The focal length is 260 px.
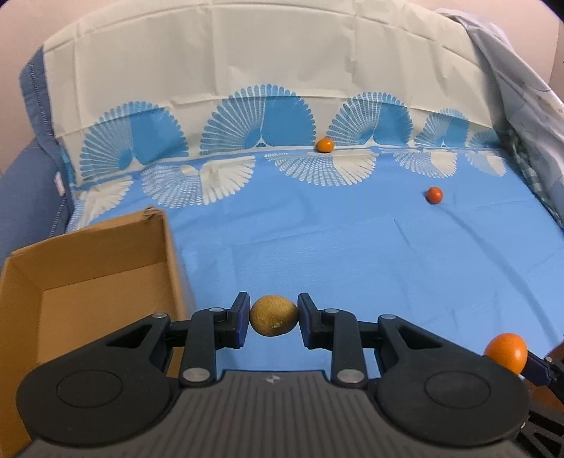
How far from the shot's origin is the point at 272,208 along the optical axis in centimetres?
47.5

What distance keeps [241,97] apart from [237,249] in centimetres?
31.8

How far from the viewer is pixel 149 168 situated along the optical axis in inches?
20.80

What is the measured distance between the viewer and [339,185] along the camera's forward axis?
0.522 metres

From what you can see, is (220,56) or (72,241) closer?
(72,241)

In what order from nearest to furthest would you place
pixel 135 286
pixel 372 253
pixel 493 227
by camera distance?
pixel 135 286
pixel 372 253
pixel 493 227

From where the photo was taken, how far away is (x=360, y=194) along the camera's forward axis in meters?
0.507

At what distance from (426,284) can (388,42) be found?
55.6 centimetres

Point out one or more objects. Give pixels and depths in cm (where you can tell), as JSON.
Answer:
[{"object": "fan-patterned backdrop", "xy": [261, 116], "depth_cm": 52.8}, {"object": "blue cloth", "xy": [353, 254], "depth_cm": 41.4}, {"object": "open cardboard box", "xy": [106, 268], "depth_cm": 32.8}, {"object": "small orange", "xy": [324, 145], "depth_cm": 58.4}, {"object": "rumpled pale sheet", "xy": [511, 78]}, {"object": "small brownish-yellow fruit", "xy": [273, 320], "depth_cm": 13.1}]

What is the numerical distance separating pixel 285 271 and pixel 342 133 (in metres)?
0.394

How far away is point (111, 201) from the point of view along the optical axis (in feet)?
1.608

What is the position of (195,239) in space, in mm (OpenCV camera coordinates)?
(-134, 7, 429)

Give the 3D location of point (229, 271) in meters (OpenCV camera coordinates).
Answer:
(-0.069, 0.055, 0.391)

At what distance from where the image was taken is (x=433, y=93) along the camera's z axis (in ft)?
1.830

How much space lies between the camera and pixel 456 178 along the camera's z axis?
0.562 meters

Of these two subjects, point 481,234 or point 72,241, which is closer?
point 72,241

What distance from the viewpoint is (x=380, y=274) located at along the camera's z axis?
0.389 meters

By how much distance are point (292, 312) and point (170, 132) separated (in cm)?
50.0
